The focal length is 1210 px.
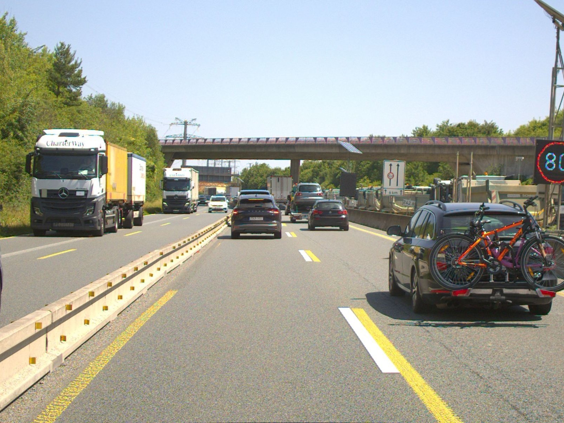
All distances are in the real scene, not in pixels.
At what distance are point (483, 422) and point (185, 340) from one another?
200 inches

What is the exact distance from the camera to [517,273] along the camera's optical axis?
533 inches

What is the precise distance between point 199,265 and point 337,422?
17949 mm

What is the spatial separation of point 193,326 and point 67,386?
4.36m

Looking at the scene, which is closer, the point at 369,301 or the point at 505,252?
the point at 505,252

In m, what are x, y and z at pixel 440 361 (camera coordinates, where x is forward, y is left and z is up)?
(11.24, -1.48, -1.39)

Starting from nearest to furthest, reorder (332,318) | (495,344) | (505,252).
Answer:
(495,344) < (505,252) < (332,318)

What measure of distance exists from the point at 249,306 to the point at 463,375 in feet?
21.2

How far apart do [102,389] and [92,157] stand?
123 ft

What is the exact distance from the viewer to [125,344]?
12196 millimetres

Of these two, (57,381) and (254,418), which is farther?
(57,381)

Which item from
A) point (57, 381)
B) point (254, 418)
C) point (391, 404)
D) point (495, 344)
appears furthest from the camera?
point (495, 344)

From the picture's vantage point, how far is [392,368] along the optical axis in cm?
1063

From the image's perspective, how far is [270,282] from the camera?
2086 centimetres

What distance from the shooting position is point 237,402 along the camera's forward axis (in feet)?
29.1

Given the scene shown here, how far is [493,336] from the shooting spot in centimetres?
1314

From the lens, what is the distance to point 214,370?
34.1 ft

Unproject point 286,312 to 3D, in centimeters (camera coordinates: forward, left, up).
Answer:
(1555, -6, -129)

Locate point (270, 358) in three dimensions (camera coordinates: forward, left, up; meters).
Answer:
(11.25, 0.10, -1.36)

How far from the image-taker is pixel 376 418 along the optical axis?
27.1 ft

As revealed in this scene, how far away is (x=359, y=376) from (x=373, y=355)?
1.34 meters

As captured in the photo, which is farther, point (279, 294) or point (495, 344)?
point (279, 294)

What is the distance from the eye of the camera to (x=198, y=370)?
10483 millimetres
